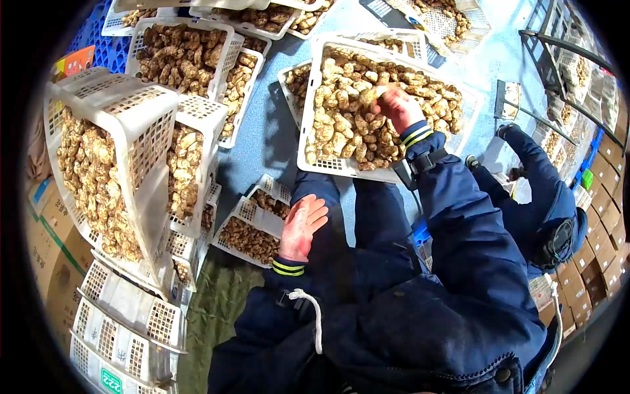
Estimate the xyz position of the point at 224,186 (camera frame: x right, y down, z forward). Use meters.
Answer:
(-0.660, -0.067, 1.142)

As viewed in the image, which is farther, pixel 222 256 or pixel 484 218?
pixel 222 256

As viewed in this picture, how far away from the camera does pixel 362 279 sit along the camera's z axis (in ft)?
1.285

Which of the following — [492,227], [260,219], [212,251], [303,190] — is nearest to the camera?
[492,227]

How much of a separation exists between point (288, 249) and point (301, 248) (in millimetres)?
28

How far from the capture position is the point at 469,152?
106.9cm

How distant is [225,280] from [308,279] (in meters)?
1.215

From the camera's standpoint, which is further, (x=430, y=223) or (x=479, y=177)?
(x=479, y=177)

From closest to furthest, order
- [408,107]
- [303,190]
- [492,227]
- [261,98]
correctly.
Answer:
[492,227], [408,107], [303,190], [261,98]

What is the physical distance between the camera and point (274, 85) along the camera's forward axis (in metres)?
0.787

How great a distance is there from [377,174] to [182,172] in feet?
1.699

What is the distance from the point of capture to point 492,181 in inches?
36.35

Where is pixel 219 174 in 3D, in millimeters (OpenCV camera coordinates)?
(-669, -138, 1090)

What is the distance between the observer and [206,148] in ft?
0.962

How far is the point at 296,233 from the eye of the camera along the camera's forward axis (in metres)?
0.377

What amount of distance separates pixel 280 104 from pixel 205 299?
4.168 feet

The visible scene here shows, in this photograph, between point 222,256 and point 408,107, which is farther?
point 222,256

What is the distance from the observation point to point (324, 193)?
0.664 m

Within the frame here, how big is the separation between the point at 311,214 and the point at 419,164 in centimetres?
25.3

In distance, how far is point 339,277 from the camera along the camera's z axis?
0.394 meters

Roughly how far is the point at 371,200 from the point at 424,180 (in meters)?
0.315

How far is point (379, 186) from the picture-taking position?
2.337 feet

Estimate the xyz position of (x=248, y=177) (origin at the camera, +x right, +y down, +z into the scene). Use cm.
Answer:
(-47.4, -11.0, 110.3)
